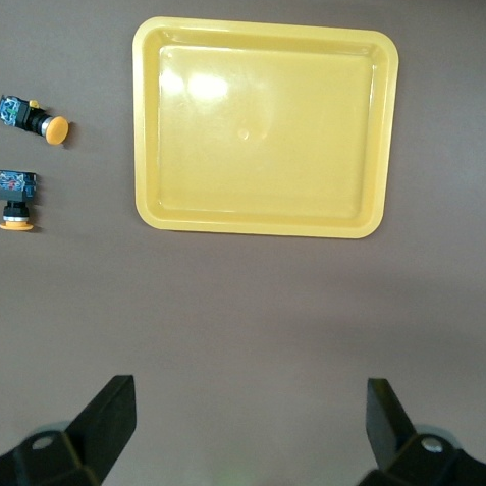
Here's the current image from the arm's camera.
Q1. How far away from the fingertips is the yellow tray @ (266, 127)?
(a) 22 cm
(b) 43 cm
A1. b

